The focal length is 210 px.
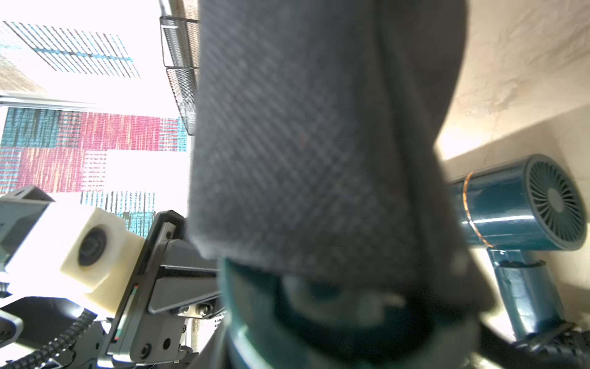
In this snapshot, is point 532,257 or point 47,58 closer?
point 532,257

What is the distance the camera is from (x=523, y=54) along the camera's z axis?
0.639 feet

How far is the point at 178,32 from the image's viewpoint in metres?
0.498

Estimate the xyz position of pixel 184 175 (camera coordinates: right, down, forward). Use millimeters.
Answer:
(-419, -25, 808)

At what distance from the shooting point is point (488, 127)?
0.727ft

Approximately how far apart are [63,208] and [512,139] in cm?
35.3

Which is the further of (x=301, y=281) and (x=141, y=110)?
(x=141, y=110)

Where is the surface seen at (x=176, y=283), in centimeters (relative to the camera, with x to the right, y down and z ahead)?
(-8.3, 6.8, 15.0)

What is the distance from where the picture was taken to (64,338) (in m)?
0.181

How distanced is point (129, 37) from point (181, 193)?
46.6cm

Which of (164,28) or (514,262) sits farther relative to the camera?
(164,28)

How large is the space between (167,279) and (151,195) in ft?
2.438

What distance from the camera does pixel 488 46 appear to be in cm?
22.0

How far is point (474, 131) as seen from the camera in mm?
233

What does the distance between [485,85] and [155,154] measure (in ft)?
3.027

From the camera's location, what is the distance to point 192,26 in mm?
493

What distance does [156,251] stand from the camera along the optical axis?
16.3 centimetres
